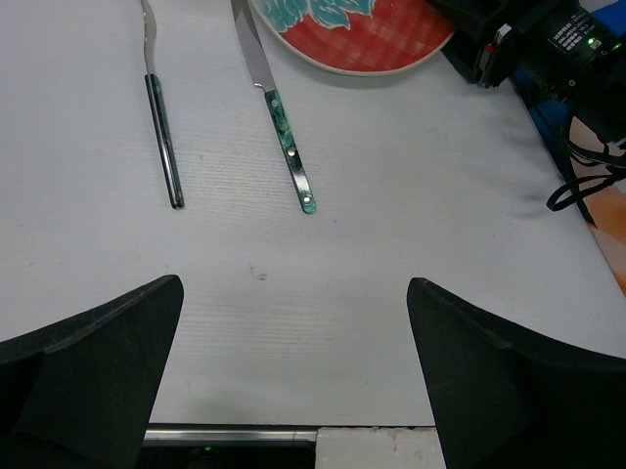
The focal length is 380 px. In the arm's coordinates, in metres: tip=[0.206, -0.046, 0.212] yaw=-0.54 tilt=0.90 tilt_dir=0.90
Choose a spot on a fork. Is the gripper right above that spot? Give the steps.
Fork: at (161, 137)
Where the gripper would land: (267, 261)
Error right in the image ≈ -0.091 m
Error up in the image ≈ 0.107 m
Image right, in the arm's axes = (cos(yaw), sin(yaw)) = (cos(-0.54), sin(-0.54)) = (0.858, -0.514)
Image up, in the arm's axes = (-sin(yaw), cos(yaw)) = (0.514, 0.858)
Move = error right · image right + error up · image up = -0.091 · (0.858, -0.514) + 0.107 · (0.514, 0.858) = (-0.023, 0.139) m
New position = tip + move = (0.206, -0.046) + (-0.023, 0.139) = (0.183, 0.093) m
Length of the move = √((-0.023)² + 0.139²) = 0.141 m
Lined up (within 0.02 m)? 0.141 ≥ 0.02, so no
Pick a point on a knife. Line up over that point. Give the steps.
Knife: at (285, 137)
Where the gripper would land: (267, 261)
Error right in the image ≈ 0.015 m
Error up in the image ≈ 0.111 m
Image right, in the arm's axes = (cos(yaw), sin(yaw)) = (cos(-0.54), sin(-0.54)) = (0.858, -0.514)
Image up, in the arm's axes = (-sin(yaw), cos(yaw)) = (0.514, 0.858)
Move = error right · image right + error up · image up = 0.015 · (0.858, -0.514) + 0.111 · (0.514, 0.858) = (0.070, 0.088) m
New position = tip + move = (0.206, -0.046) + (0.070, 0.088) = (0.276, 0.042) m
Length of the move = √(0.070² + 0.088²) = 0.112 m
Lined up to begin with (within 0.02 m)? 0.112 ≥ 0.02, so no
